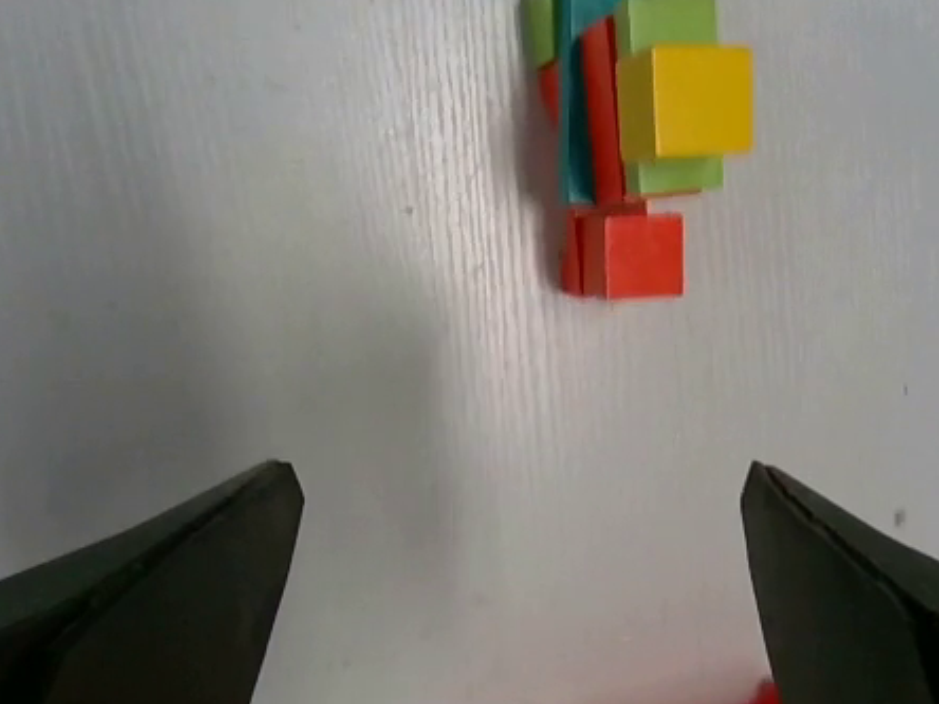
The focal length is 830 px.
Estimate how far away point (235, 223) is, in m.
0.257
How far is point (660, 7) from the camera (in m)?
0.205
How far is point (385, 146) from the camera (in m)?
0.264
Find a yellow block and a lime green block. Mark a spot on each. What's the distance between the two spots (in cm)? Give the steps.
Yellow block: at (684, 94), depth ≈ 18.5 cm
Lime green block: at (538, 3), depth ≈ 26.0 cm
Gap across the image ≈ 6.5 cm
Depth gap = 26.0 - 18.5 = 7.5 cm
Total distance = sqrt(gap across the image^2 + depth gap^2) = sqrt(6.5^2 + 7.5^2) = 9.9 cm
